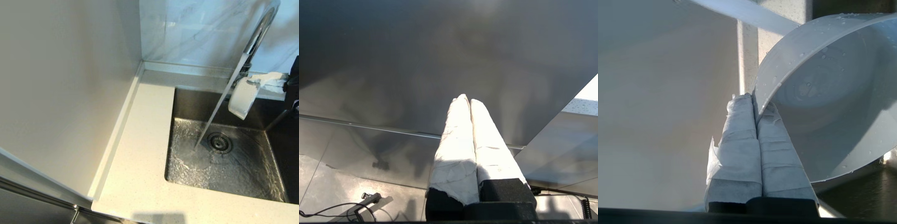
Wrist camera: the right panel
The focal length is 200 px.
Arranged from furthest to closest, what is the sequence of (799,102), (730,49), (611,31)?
(730,49) → (611,31) → (799,102)

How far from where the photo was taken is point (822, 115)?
0.609 feet

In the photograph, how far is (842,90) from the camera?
0.177m

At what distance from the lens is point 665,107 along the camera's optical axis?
41.8 cm

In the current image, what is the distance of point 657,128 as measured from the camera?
0.419 m

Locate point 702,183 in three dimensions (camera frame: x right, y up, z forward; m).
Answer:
(-0.114, -0.181, 0.499)

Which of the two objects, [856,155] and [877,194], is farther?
[877,194]

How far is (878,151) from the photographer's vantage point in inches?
6.77

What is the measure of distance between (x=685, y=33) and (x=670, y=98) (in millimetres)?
141

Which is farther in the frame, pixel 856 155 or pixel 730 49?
pixel 730 49

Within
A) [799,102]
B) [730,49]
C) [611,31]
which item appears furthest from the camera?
[730,49]

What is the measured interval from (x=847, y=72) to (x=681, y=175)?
42.6 cm

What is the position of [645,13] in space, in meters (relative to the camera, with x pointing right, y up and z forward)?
(-0.194, 0.188, 0.365)

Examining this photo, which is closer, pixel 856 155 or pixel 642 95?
pixel 856 155

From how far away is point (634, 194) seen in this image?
0.422 m

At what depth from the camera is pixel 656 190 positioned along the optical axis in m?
0.444

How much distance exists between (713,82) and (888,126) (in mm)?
355

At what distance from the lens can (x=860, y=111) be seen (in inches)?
7.19

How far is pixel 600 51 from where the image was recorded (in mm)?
343

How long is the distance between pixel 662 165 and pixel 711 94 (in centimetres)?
19.7

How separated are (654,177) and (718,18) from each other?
15.03 inches

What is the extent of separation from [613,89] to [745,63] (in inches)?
10.83

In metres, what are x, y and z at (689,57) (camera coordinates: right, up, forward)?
(-0.126, 0.116, 0.422)
